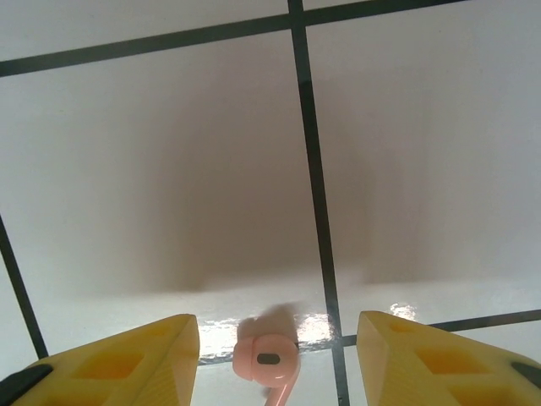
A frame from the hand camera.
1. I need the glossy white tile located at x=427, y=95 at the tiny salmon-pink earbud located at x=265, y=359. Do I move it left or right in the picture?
left
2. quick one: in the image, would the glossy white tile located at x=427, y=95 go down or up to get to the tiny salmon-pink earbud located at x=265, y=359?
down
